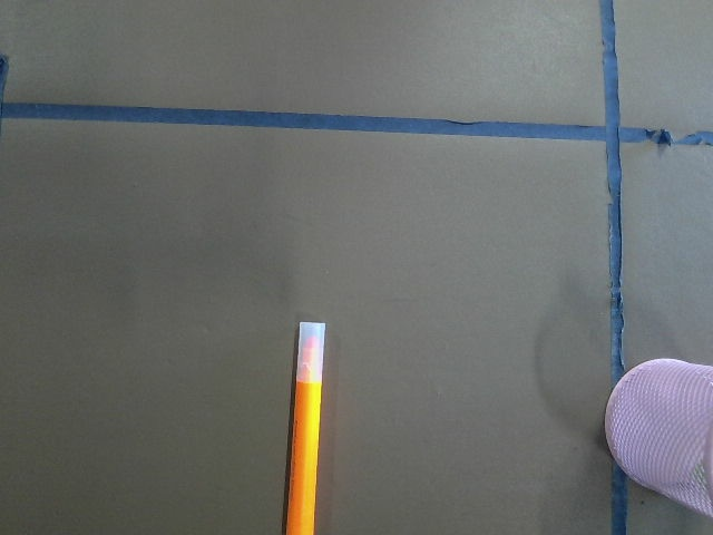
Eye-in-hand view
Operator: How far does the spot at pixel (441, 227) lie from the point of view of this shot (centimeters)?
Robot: ~33.3 centimeters
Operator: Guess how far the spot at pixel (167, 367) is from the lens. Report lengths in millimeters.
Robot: ~316 millimeters
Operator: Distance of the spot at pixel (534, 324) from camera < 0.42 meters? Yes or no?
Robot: yes
